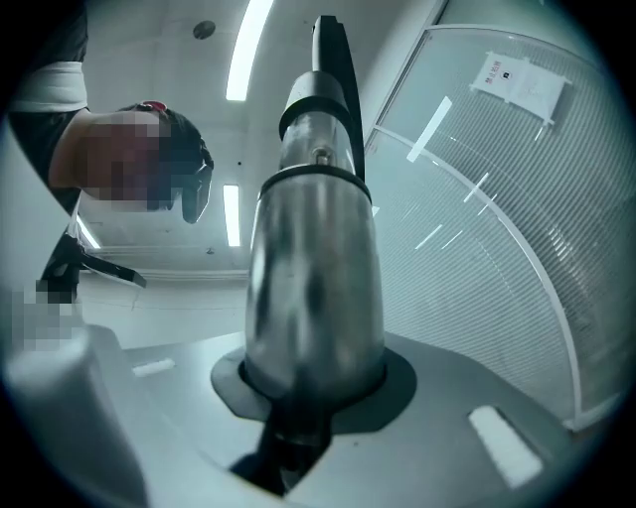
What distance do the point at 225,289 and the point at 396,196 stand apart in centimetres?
340.3

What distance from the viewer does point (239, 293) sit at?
9.604ft

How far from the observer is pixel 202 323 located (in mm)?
2274

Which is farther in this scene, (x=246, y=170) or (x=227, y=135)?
(x=246, y=170)

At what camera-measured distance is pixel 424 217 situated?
29.57 inches

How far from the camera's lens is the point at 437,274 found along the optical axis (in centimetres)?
68.6

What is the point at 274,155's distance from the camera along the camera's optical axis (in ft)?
6.73

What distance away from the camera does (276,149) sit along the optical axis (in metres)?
1.99

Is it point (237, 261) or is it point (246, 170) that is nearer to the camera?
point (246, 170)

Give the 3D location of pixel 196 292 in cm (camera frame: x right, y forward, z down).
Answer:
(-253.9, 255.6, 88.9)

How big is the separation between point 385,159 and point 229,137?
215.4 cm

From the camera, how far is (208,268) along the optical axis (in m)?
3.11

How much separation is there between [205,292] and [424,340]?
3.60 m

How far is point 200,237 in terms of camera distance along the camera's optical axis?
8.422 feet

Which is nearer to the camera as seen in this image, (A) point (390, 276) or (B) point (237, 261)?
(A) point (390, 276)

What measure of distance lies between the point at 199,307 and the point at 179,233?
1512mm

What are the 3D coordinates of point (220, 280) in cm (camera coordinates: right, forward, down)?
(-214.1, 291.0, 67.0)

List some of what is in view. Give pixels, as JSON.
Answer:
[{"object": "long white ceiling lights", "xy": [249, 45]}]
